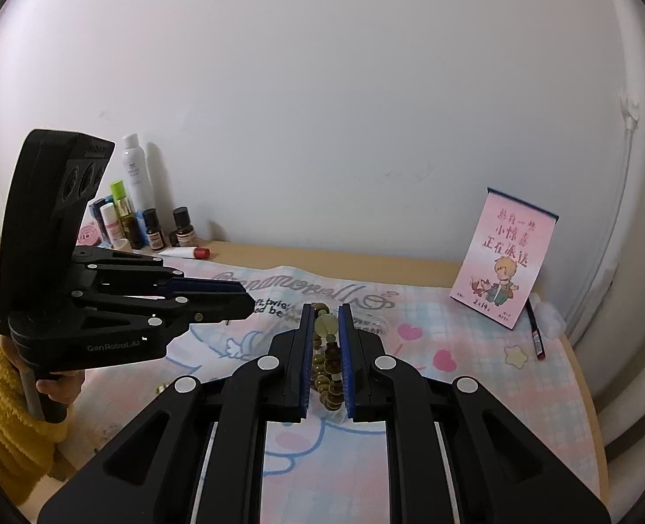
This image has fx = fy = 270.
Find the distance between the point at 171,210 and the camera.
Approximately 0.496 m.

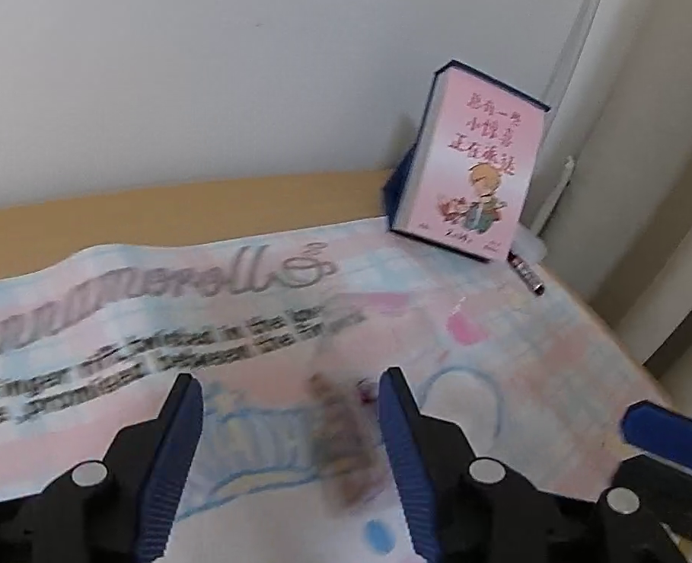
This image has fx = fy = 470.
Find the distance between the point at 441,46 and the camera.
Approximately 0.449 m.

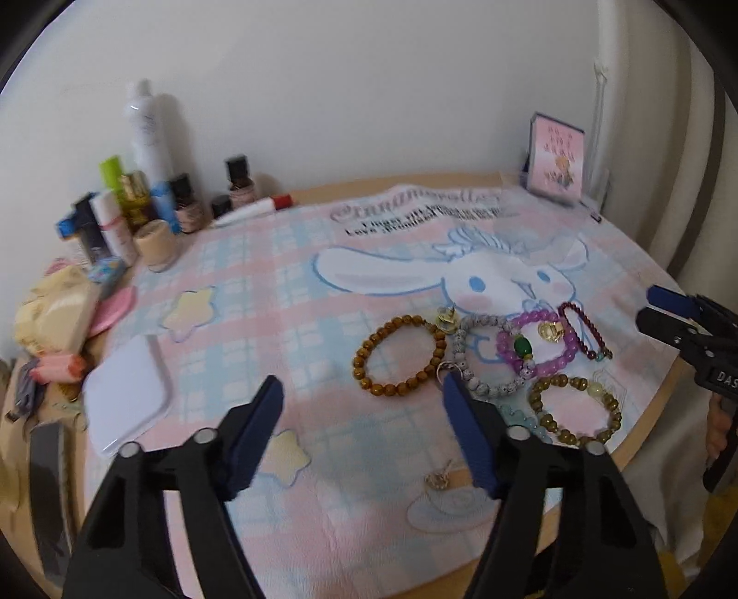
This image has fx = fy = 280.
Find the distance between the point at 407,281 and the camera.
Approximately 0.247 m.

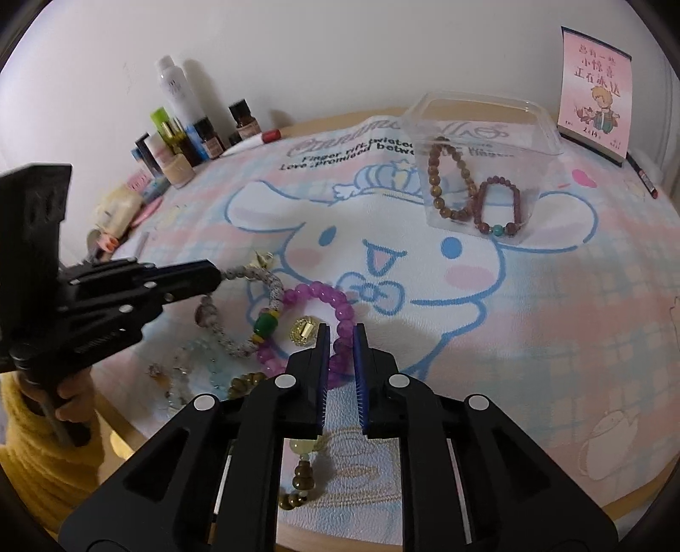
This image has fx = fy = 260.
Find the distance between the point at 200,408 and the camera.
Approximately 0.061 m.

